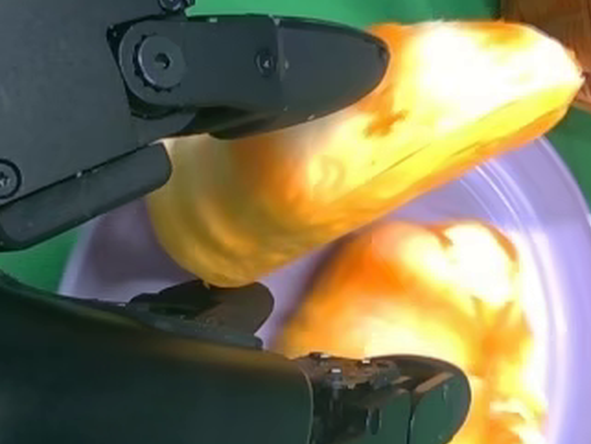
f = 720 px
1. So how far away from us is the surface at x=30, y=72 in this picture?
(A) 10 centimetres
(B) 5 centimetres
(C) 2 centimetres
(D) 3 centimetres
(A) 10 centimetres
2. What's the distance from my viewpoint to the surface at x=538, y=194?
(A) 12 centimetres
(B) 25 centimetres
(B) 25 centimetres
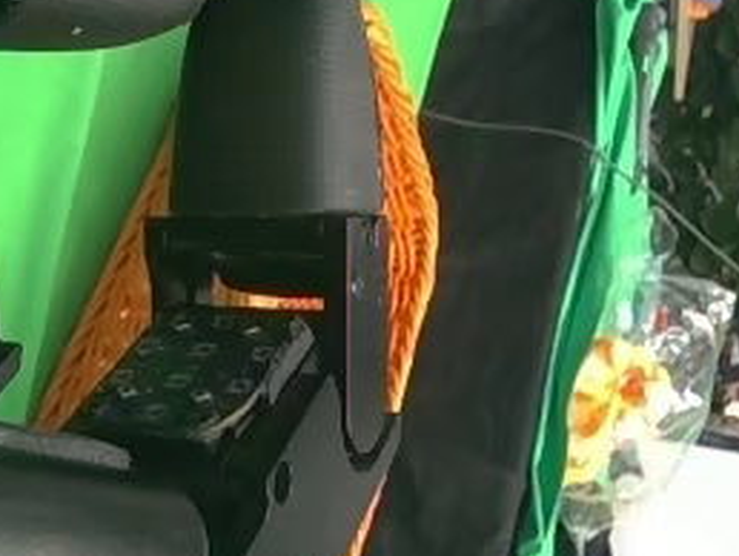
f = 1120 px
3. So how far away from us is the surface at x=531, y=230 in this picture?
(A) 76 centimetres
(B) 108 centimetres
(B) 108 centimetres
4. What's the distance from my viewpoint to the surface at x=485, y=502?
(A) 96 centimetres
(B) 204 centimetres
(A) 96 centimetres
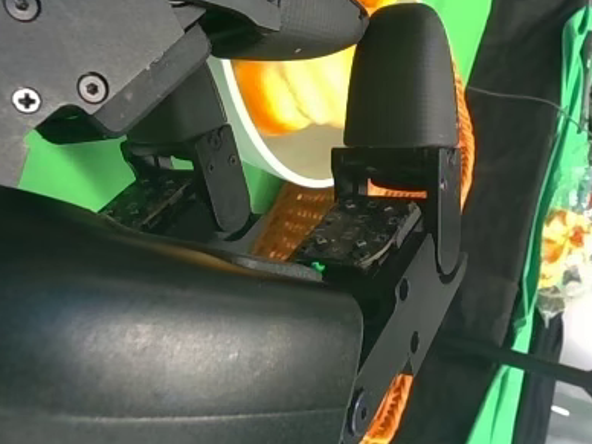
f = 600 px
5. So how far away from us is the surface at x=505, y=150 in this picture?
(A) 101 centimetres
(B) 71 centimetres
(C) 145 centimetres
(D) 50 centimetres
(A) 101 centimetres
6. What's the distance from my viewpoint to the surface at x=460, y=366?
(A) 183 centimetres
(B) 89 centimetres
(B) 89 centimetres
